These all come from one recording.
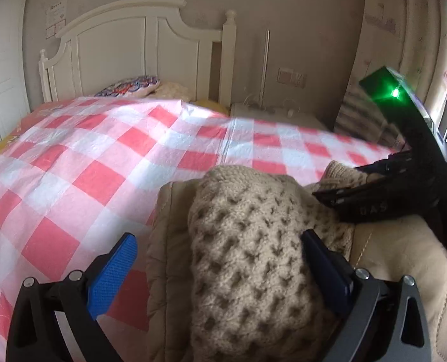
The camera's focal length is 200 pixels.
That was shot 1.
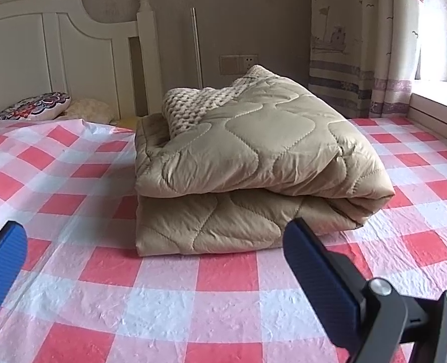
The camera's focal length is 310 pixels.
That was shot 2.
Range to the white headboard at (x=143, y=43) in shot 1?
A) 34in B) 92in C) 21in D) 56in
A

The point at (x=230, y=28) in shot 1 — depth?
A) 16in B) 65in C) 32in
C

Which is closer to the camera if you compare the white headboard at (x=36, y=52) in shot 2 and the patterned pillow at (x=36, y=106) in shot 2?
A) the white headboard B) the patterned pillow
B

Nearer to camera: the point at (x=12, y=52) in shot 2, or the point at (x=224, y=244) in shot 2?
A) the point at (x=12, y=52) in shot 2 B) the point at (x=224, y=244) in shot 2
B

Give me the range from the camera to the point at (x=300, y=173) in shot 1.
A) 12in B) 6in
A

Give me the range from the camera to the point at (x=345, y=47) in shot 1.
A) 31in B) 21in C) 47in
A

